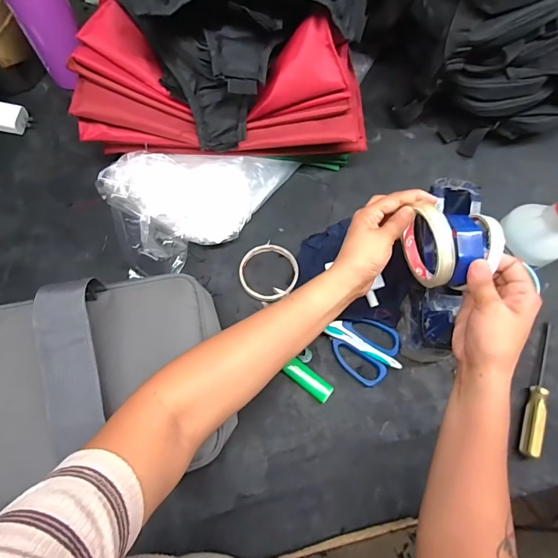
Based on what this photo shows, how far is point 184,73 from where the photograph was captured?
1.577 feet

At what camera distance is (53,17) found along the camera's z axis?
0.508 meters

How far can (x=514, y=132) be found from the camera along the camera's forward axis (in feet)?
1.879

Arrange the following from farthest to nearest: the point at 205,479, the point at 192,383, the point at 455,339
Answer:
the point at 205,479 → the point at 455,339 → the point at 192,383

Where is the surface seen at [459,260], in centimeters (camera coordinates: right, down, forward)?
(17.6, -1.8, 35.6)

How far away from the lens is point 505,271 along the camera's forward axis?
352 millimetres

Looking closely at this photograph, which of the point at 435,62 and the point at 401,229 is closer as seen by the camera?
the point at 401,229

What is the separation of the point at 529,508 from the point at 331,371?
1033 mm

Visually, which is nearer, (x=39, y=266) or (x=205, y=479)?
(x=205, y=479)

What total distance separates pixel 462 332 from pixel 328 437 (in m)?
0.207

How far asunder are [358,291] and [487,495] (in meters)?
0.204

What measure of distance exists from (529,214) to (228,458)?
1.539 feet

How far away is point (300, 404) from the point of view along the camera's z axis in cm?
45.9

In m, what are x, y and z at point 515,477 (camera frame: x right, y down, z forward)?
(0.287, 0.241, 0.452)

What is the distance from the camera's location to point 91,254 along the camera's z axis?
1.691ft

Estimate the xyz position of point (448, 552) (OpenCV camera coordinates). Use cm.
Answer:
(14.2, 22.9, 31.0)

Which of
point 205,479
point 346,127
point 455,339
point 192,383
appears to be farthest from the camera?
point 346,127

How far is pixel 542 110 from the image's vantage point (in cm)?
55.1

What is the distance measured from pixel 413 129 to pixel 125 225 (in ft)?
1.622

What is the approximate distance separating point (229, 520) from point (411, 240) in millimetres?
379

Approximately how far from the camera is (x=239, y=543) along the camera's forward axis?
399 mm

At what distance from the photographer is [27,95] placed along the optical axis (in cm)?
60.0

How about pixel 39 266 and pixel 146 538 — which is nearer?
pixel 146 538
